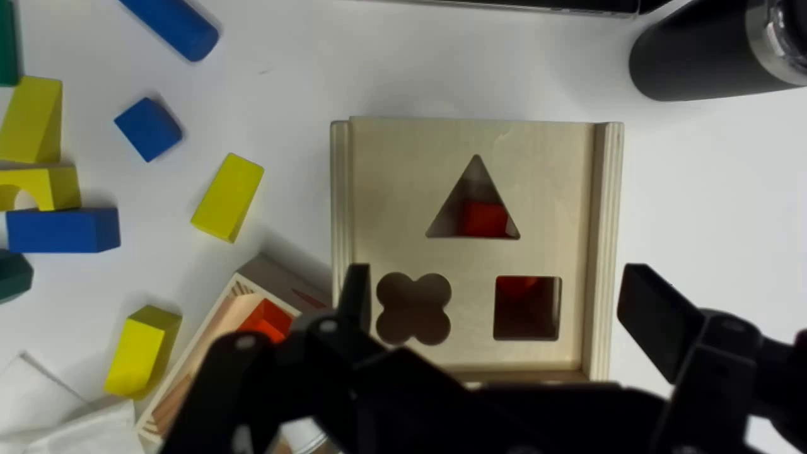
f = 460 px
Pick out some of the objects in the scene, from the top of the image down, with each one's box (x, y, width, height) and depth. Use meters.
- black metal tumbler: [629, 0, 178, 101]; 0.266 m
- green block: [0, 0, 20, 86]; 0.328 m
- yellow block: [0, 76, 62, 87]; 0.328 m
- blue cube block: [115, 98, 67, 64]; 0.329 m
- wooden shape sorter box: [331, 117, 293, 264]; 0.233 m
- yellow block: [192, 153, 72, 90]; 0.341 m
- yellow block: [0, 166, 81, 45]; 0.324 m
- blue rectangular block: [6, 208, 114, 45]; 0.325 m
- green block: [0, 249, 33, 55]; 0.342 m
- wooden shape sorter box: [137, 256, 195, 187]; 0.368 m
- red block: [496, 276, 43, 24]; 0.261 m
- yellow block: [105, 305, 77, 95]; 0.339 m
- white tissue: [0, 354, 88, 100]; 0.370 m

